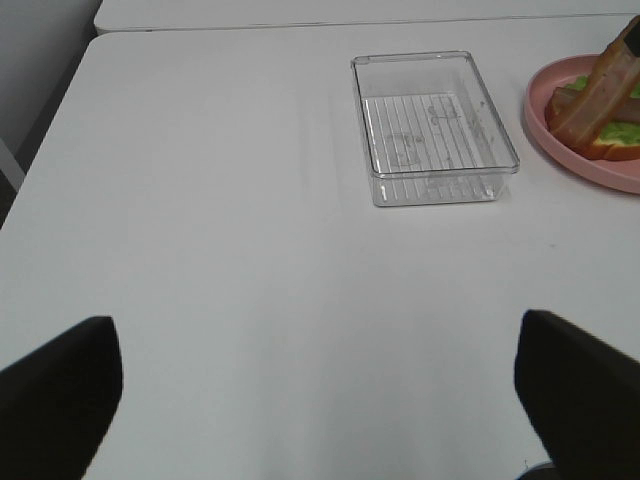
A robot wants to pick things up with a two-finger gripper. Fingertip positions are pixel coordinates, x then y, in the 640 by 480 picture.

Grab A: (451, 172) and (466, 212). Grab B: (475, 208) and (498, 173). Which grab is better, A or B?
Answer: A

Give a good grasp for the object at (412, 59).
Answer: [[349, 141], [374, 138]]

